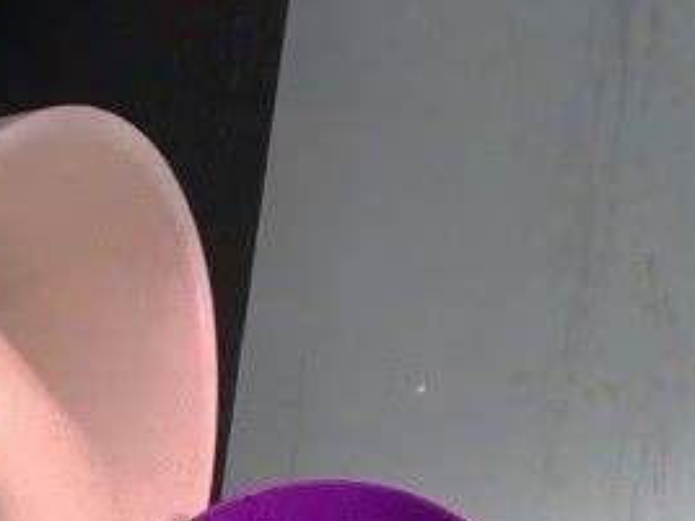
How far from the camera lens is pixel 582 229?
29.48 inches

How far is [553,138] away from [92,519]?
1.944 ft

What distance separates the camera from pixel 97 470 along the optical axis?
0.232 metres

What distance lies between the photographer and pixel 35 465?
0.758 ft

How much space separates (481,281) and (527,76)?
0.157 metres

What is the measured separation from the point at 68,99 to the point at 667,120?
1.772 ft

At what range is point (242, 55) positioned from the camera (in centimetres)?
43.9

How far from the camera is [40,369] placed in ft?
0.760

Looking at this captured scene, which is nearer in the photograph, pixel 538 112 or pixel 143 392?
pixel 143 392

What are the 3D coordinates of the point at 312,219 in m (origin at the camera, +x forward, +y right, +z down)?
(0.791, -0.028, -0.032)

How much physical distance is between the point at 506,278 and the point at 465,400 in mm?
93

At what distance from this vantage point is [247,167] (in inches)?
17.95

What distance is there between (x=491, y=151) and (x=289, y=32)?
0.190 meters

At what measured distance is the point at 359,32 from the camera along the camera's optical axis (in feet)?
2.657

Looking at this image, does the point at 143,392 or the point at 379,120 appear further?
the point at 379,120

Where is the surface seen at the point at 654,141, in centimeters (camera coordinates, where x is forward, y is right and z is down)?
(74.9, 21.7, -8.4)

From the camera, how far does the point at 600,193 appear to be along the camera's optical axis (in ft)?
2.462

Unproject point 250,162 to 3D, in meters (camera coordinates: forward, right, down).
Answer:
(0.460, -0.044, -0.044)

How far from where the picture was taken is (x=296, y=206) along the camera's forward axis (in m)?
0.795

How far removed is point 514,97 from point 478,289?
0.146 m
